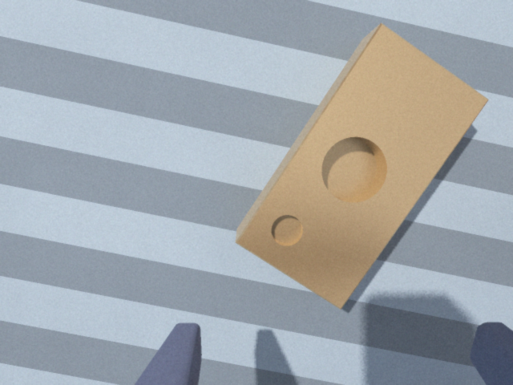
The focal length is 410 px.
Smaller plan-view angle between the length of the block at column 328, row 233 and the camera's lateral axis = 57°
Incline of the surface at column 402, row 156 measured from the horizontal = 0°
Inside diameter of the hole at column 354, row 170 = 1.9 centimetres
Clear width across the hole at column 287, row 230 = 0.9 centimetres
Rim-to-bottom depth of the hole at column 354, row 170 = 1.0 centimetres
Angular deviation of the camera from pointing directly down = 7°
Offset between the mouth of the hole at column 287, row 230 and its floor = 0.4 centimetres
